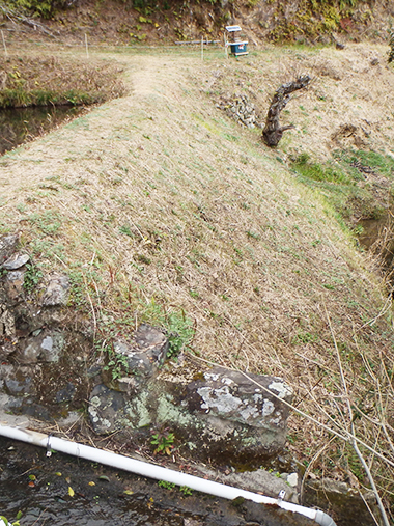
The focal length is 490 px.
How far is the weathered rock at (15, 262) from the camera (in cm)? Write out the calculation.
Opposite edges: (4, 269), (28, 254)
Actual span: about 29.9 cm
Span in pixels = sqrt((28 - 4)^2 + (269 - 254)^2) = 28 px
Distance from the camera = focal length * actual span / span in pixels = 490 * 29.9 / 28 = 523.2 cm
